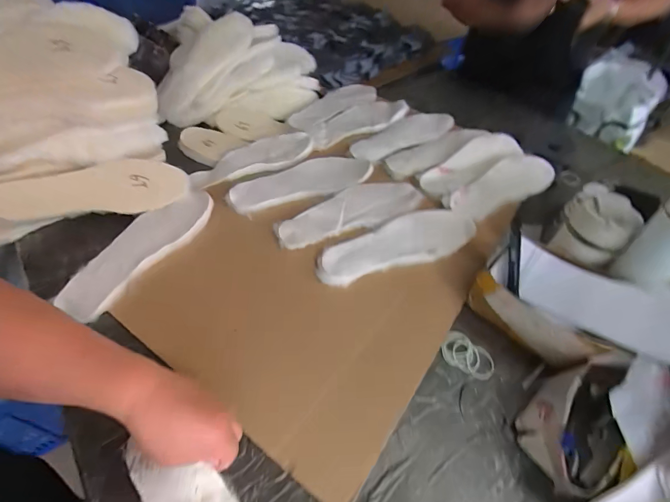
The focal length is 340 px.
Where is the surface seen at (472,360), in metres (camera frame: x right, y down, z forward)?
(0.195, 0.156, 0.487)

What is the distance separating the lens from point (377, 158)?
72.9 centimetres

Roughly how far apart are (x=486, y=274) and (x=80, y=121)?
698mm

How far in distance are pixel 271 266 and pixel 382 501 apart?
1.119ft

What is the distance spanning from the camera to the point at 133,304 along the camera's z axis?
49.3cm

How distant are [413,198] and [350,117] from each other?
0.987 feet

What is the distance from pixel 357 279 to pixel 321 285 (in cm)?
5.7

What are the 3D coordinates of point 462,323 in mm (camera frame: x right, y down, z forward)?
(191, 110, 517)

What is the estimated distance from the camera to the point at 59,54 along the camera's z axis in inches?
21.97

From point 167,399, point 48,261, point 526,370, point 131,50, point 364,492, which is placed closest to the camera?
point 167,399

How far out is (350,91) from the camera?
2.933 feet

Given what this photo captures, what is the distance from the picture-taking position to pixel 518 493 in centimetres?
38.6

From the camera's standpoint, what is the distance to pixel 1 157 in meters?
0.538

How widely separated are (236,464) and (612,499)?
1.259ft

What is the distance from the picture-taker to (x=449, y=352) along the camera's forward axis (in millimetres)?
491

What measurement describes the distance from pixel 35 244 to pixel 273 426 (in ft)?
1.622

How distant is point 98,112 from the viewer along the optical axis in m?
0.580

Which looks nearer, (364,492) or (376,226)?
(364,492)

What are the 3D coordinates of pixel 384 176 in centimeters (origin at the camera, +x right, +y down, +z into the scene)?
(10.1, -15.2, 69.5)

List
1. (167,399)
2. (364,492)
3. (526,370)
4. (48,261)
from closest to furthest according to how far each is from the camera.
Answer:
1. (167,399)
2. (364,492)
3. (526,370)
4. (48,261)

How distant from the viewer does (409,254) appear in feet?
1.878

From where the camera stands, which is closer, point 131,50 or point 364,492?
point 364,492

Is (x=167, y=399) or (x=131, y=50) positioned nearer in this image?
(x=167, y=399)
